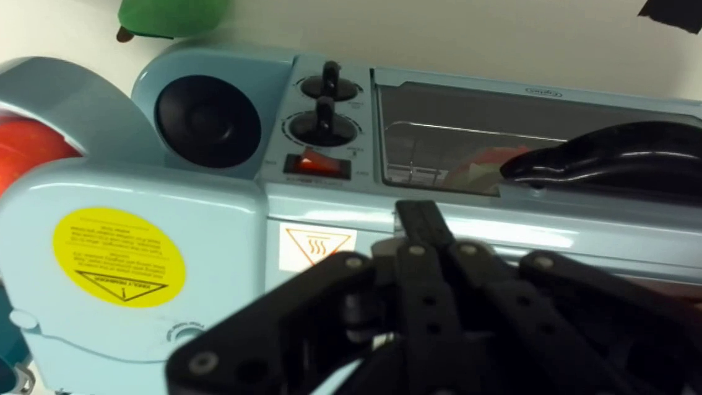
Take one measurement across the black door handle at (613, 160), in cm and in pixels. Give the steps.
True size: about 3.2 cm
Edges: (611, 193), (616, 124)
Apparent size = sqrt((616 - 611)^2 + (193 - 124)^2) = 69 px
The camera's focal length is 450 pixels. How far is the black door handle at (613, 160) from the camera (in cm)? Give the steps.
Depth = focal length * true size / apparent size = 450 * 3.2 / 69 = 20.9 cm
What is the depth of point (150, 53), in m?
0.374
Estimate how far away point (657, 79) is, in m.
0.366
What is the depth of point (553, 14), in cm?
34.2
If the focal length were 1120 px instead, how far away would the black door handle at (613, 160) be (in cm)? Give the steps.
Depth = focal length * true size / apparent size = 1120 * 3.2 / 69 = 51.9 cm
